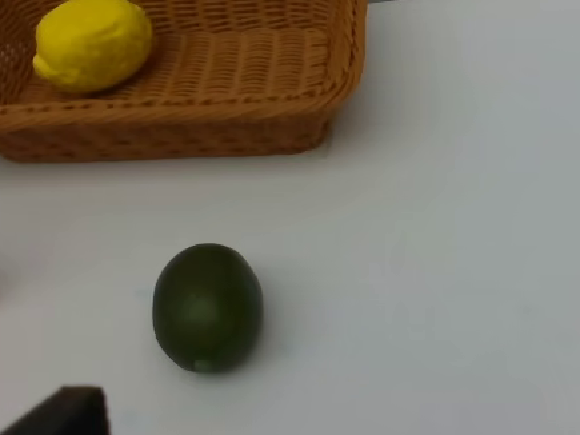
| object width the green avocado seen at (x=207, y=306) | 5.7 cm |
